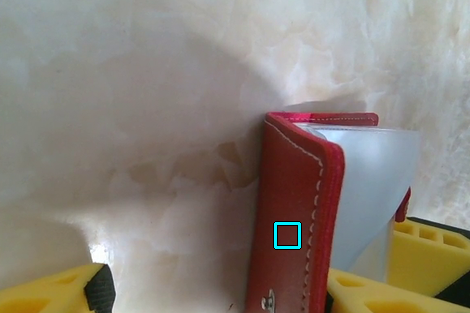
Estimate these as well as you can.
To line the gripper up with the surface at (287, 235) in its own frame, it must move 0.009 m up.
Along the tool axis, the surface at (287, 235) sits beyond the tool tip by 0.010 m.
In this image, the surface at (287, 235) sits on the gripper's right.
